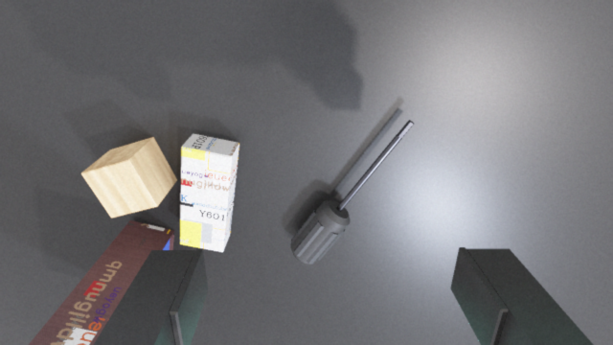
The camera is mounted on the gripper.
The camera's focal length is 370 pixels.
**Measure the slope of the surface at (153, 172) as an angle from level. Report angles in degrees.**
90

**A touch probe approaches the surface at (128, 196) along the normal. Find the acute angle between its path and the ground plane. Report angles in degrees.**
90

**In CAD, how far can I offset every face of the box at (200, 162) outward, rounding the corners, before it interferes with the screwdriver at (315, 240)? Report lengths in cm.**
4.1

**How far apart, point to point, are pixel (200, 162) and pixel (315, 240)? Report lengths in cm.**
8.2

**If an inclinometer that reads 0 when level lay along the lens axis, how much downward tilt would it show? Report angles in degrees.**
61

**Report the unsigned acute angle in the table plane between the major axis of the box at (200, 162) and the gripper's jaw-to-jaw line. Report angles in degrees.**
80

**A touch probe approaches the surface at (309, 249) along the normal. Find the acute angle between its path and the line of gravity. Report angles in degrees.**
7

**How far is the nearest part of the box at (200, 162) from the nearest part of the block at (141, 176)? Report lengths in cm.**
0.9

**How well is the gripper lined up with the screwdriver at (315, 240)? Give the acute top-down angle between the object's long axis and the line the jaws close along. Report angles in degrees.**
59

